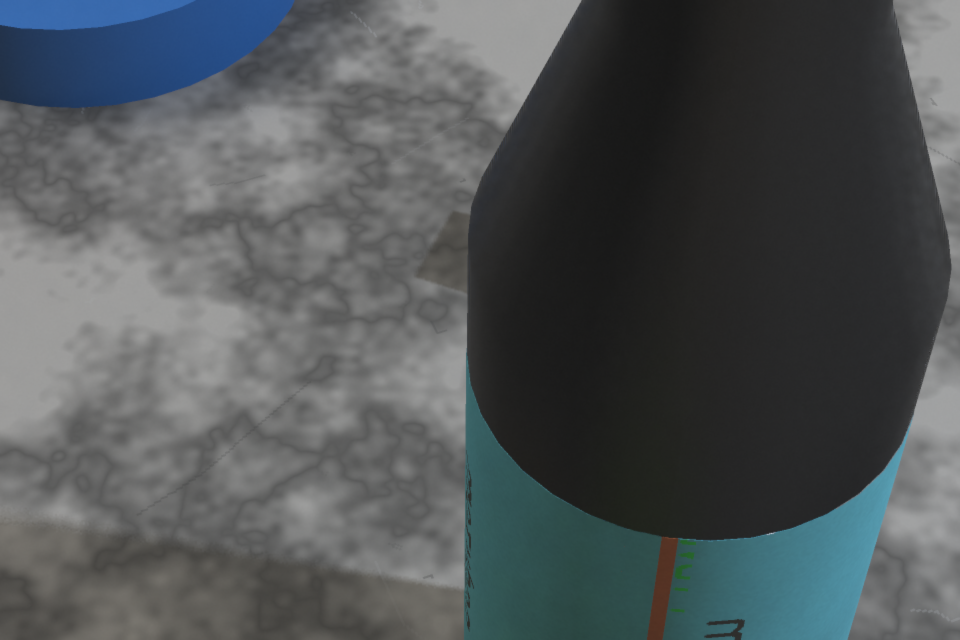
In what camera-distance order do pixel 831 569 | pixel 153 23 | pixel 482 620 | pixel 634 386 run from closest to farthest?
pixel 634 386 → pixel 831 569 → pixel 482 620 → pixel 153 23

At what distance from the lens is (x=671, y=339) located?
218 mm

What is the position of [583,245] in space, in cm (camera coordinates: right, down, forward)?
(1.2, -0.8, 21.8)

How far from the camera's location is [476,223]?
23.9cm

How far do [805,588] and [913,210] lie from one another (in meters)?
0.059

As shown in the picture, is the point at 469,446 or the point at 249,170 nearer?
the point at 469,446

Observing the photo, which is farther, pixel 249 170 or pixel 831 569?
pixel 249 170

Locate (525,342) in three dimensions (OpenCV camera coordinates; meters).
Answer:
(0.005, 0.003, 0.229)

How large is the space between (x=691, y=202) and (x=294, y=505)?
0.190 metres

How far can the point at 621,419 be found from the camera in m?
0.225

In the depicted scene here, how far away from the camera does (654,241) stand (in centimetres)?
21.3

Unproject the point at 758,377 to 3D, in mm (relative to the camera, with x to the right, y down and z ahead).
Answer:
(31, 7, 219)

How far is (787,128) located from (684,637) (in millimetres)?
82

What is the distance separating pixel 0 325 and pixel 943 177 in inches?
8.38

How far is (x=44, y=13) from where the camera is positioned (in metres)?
0.440

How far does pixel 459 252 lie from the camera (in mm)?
426

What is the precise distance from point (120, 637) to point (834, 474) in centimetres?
17.3

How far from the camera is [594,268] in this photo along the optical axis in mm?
218

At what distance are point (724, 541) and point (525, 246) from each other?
0.046 metres

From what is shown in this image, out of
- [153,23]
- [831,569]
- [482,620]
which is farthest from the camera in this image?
[153,23]

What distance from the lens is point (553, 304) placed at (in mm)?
224

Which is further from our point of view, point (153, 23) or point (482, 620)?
point (153, 23)

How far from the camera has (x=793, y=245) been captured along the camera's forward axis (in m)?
0.211
